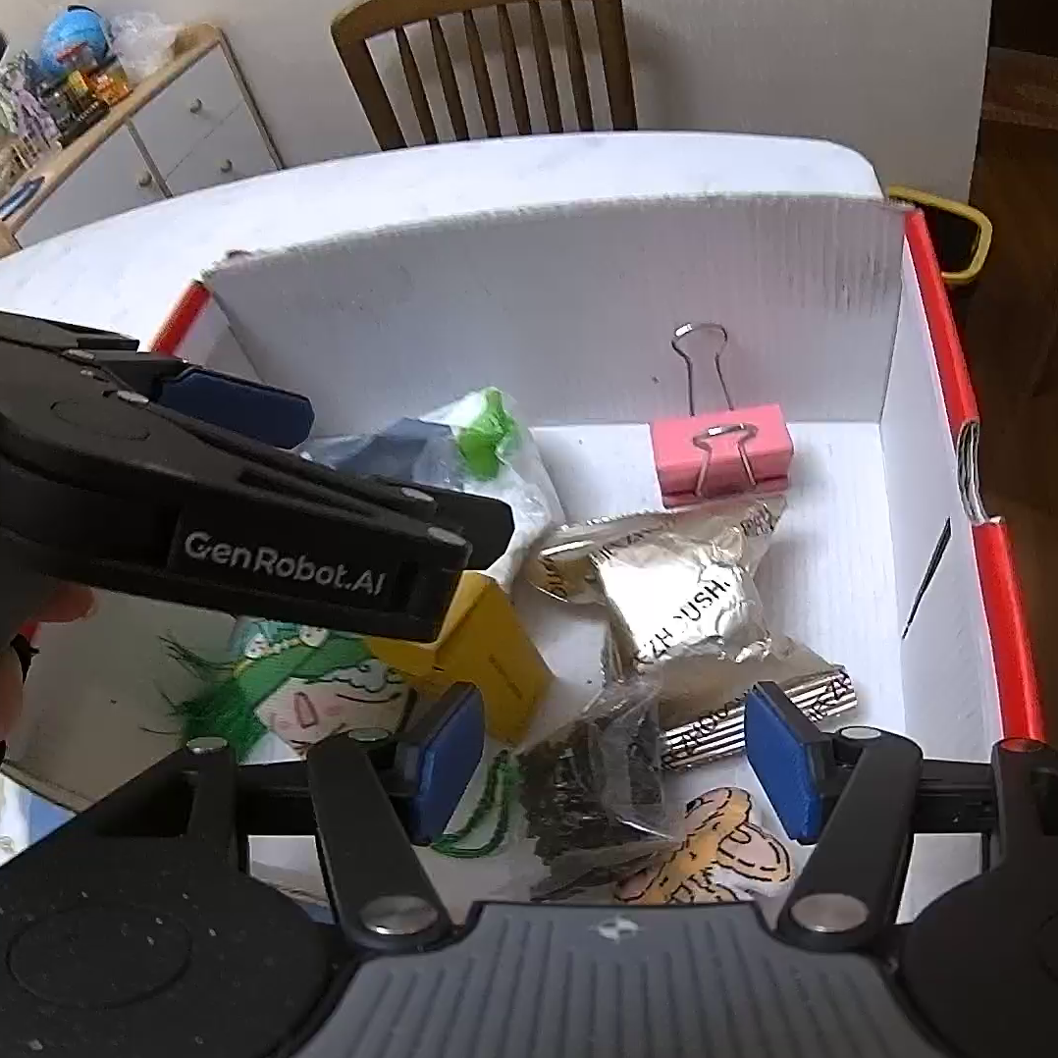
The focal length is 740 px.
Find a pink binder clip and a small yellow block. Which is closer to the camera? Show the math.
Pink binder clip: at (728, 450), depth: about 25.9 cm
Small yellow block: at (483, 646), depth: about 20.0 cm
Comparison: 20.0 < 25.9
Answer: small yellow block
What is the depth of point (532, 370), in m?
0.292
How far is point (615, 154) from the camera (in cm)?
44.6
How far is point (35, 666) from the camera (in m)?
0.178
